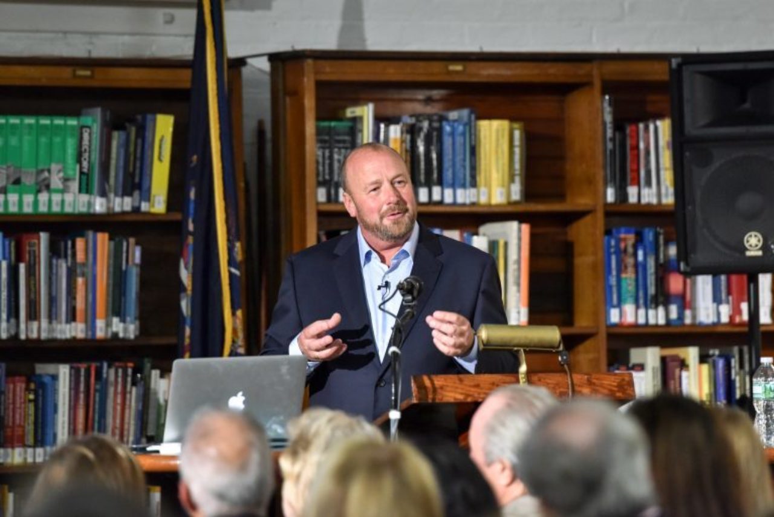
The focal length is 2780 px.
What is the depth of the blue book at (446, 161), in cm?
1017.2
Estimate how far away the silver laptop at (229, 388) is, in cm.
631.6
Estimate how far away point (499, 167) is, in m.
10.250
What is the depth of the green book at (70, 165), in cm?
979.7
